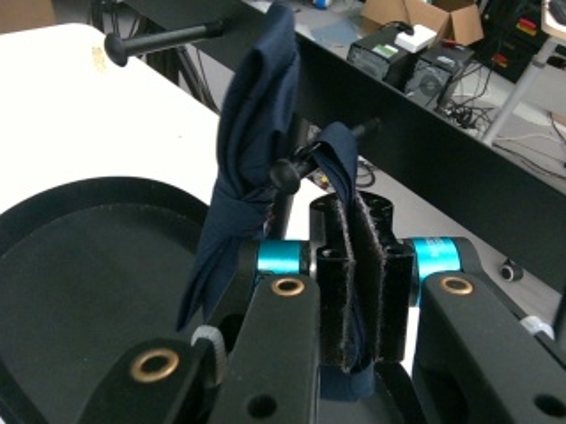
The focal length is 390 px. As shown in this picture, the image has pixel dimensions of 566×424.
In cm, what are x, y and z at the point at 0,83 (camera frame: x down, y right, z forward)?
(-12.4, -27.1, 38.5)

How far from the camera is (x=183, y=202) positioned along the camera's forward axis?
0.296 metres

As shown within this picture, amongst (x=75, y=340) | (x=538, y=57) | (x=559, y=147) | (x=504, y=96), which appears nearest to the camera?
(x=75, y=340)

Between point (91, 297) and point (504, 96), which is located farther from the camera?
point (504, 96)

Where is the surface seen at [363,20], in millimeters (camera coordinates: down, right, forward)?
(-1205, 507, 2373)

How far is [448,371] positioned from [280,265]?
1.48 inches

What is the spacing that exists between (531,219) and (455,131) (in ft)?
0.098

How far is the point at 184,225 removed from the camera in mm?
300

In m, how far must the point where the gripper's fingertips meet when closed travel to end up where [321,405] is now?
0.159

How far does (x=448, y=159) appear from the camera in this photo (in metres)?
0.102

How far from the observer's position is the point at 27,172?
315 millimetres

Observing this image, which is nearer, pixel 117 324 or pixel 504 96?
pixel 117 324

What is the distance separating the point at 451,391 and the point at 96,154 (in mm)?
346

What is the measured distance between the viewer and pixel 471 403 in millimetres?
51

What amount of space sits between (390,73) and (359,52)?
5.19 inches

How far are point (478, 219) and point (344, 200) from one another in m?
0.038

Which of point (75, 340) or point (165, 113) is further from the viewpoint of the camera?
point (165, 113)

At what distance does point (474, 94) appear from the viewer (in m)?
2.070

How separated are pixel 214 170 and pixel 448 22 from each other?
220.3 cm

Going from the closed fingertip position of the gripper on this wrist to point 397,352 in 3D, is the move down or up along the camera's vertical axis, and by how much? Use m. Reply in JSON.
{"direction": "down", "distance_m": 0.026}

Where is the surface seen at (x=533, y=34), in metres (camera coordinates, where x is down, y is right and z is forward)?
(-1.015, 1.426, 2.086)

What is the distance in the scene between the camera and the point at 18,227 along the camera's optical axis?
26.3 centimetres

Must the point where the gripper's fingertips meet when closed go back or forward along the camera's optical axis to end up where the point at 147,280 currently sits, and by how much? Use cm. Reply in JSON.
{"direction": "forward", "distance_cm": 15.6}

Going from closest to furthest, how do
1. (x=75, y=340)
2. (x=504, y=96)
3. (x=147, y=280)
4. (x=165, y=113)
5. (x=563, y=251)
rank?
(x=563, y=251) → (x=75, y=340) → (x=147, y=280) → (x=165, y=113) → (x=504, y=96)

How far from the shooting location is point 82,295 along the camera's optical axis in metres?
0.252

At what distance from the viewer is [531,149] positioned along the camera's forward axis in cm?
179.1

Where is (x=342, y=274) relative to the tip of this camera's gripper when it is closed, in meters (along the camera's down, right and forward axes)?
(0.007, -0.004, -0.032)
